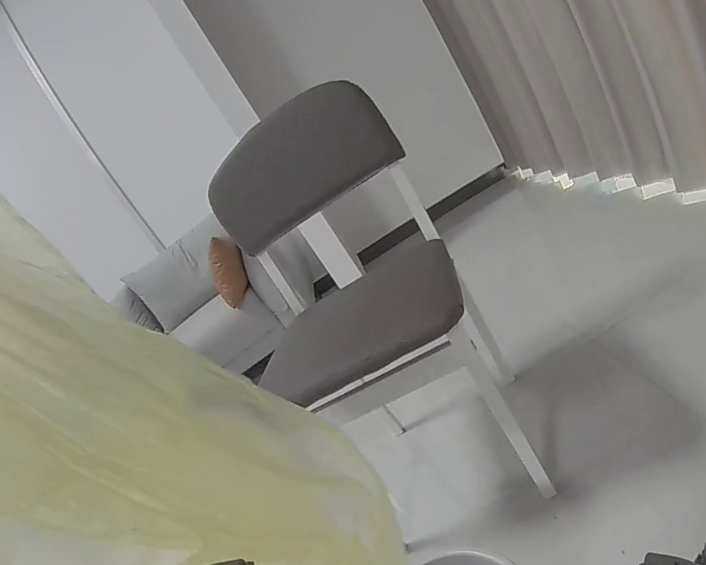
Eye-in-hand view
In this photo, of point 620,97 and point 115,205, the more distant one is point 115,205.
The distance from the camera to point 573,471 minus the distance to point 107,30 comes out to -1.47 m.
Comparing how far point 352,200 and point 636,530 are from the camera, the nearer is point 636,530.
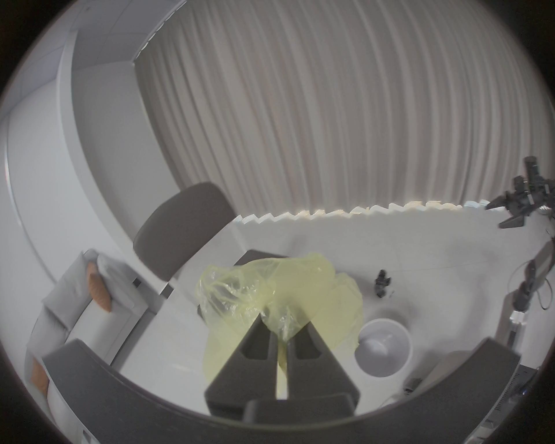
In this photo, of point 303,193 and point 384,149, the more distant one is point 303,193.
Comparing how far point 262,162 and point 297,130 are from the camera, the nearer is point 297,130.
